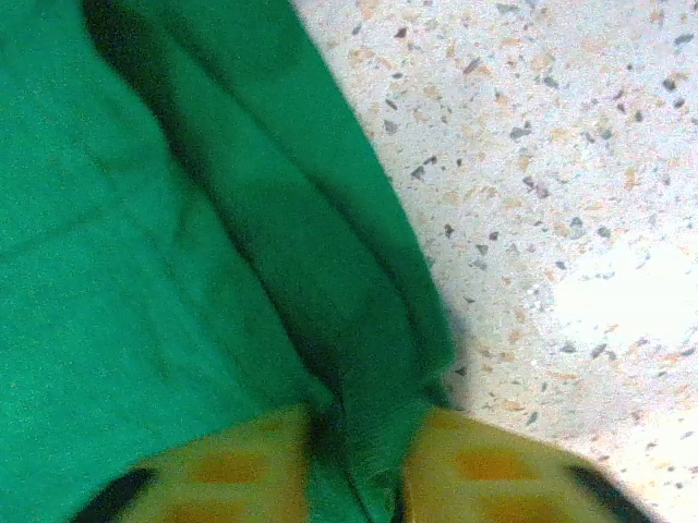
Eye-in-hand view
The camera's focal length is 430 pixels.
distance camera the spot at x=348, y=404
In millimeters, please. A rough figure will do.
=> The depth is 80 mm.
For this image, determine the depth of the spot at x=557, y=472. In millimeters, please. A rough figure will do.
=> Approximately 61 mm.
What is the distance between the camera and the spot at x=516, y=183 in millimeters? A rough figure will do.
=> Close to 78 mm.
what depth is the spot at x=560, y=409 at
In millimeters, please. A rough figure will do.
=> That's 89 mm.
What is the distance between the camera and the spot at x=557, y=343 in millimeters? A rough figure will do.
=> 85 mm.
Report the point-to-point distance between the spot at x=516, y=183 and the spot at x=560, y=409. In millimeters, please. A rough figure will do.
=> Just about 49 mm.
In the actual world, the spot at x=557, y=343 is how far from the spot at x=557, y=472 in millimeters? A rough figure will do.
=> Straight line: 30 mm.
